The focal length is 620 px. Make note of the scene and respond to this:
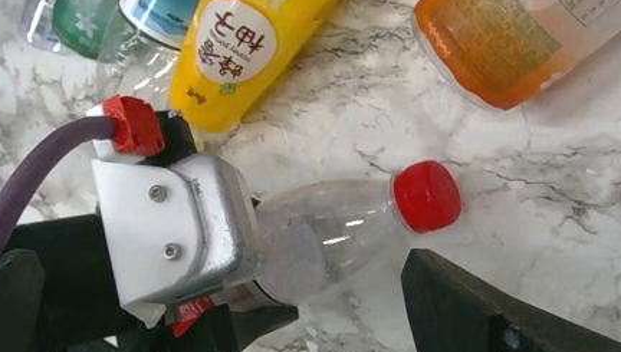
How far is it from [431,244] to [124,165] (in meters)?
0.186

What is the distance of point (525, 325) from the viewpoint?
98mm

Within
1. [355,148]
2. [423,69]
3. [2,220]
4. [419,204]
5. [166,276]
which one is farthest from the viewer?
[355,148]

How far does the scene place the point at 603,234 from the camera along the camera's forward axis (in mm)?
282

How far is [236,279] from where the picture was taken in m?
0.201

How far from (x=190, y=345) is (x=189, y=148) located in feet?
0.343

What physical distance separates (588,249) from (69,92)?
43.6 cm

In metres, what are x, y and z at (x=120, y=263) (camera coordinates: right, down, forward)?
(-0.060, 0.028, 0.192)

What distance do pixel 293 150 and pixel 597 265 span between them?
0.583ft

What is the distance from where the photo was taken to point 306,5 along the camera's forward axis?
1.065 feet

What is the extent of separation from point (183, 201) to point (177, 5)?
218 millimetres

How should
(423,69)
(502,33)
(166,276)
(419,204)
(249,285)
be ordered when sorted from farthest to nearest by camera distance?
(423,69) → (249,285) → (419,204) → (502,33) → (166,276)

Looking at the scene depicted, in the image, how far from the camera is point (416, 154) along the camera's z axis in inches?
13.22

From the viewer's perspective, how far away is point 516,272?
11.99 inches

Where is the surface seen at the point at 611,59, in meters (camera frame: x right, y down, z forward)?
(0.127, -0.049, 0.279)

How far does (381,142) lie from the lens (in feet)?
1.143

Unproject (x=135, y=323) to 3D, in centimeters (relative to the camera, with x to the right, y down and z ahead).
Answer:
(-7.6, 6.4, 26.3)

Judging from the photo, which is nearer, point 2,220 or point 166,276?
point 2,220

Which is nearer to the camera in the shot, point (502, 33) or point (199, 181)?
point (199, 181)

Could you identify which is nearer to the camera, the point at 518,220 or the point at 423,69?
the point at 518,220

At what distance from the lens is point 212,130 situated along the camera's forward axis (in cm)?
38.4

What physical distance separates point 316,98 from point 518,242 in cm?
14.1

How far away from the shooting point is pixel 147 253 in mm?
191
